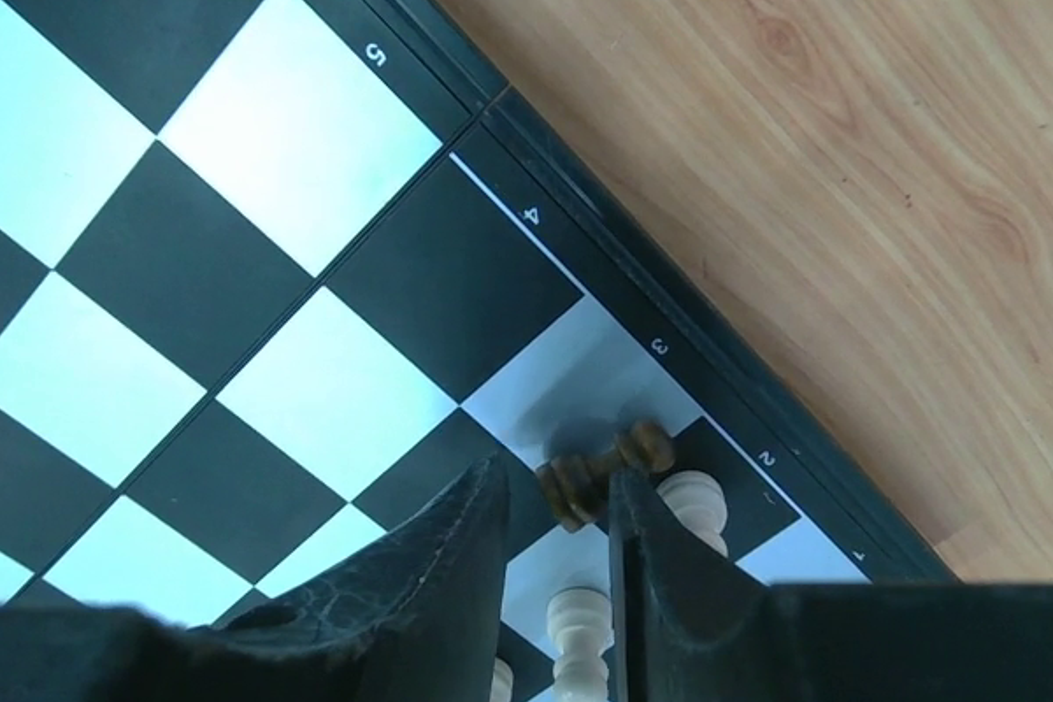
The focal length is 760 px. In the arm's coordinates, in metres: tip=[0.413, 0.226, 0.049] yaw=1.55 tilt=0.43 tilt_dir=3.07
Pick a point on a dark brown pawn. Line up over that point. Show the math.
Dark brown pawn: pixel (574, 474)
Going straight down, the gripper lands at: (556, 448)
Error right in the picture ~ 0.004 m
Error up in the picture ~ -0.005 m
Picture right, in the arm's axes = (cos(yaw), sin(yaw)) = (cos(1.55), sin(1.55)) = (0.021, 1.000)
Picture up, in the arm's axes = (-sin(yaw), cos(yaw)) = (-1.000, 0.021)
Move = error right * picture right + error up * picture up = 0.004 * (0.021, 1.000) + (-0.005) * (-1.000, 0.021) = (0.005, 0.004) m
New position = tip + move = (0.413, 0.226) + (0.005, 0.004) = (0.418, 0.230) m
Length of the move = sqrt(0.005**2 + 0.004**2) = 0.006 m
Lined up to begin with (within 0.02 m)? 0.006 < 0.02, so yes
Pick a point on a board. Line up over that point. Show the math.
Board: pixel (255, 281)
Going straight down, the gripper lands at: (556, 448)
Error right in the picture ~ -0.056 m
Error up in the picture ~ 0.037 m
Picture right, in the arm's axes = (cos(yaw), sin(yaw)) = (cos(1.55), sin(1.55)) = (0.021, 1.000)
Picture up, in the arm's axes = (-sin(yaw), cos(yaw)) = (-1.000, 0.021)
Move = error right * picture right + error up * picture up = -0.056 * (0.021, 1.000) + 0.037 * (-1.000, 0.021) = (-0.038, -0.055) m
New position = tip + move = (0.413, 0.226) + (-0.038, -0.055) = (0.375, 0.171) m
Length of the move = sqrt((-0.038)**2 + (-0.055)**2) = 0.067 m
Lined up to begin with (within 0.02 m)? 0.067 >= 0.02, so no
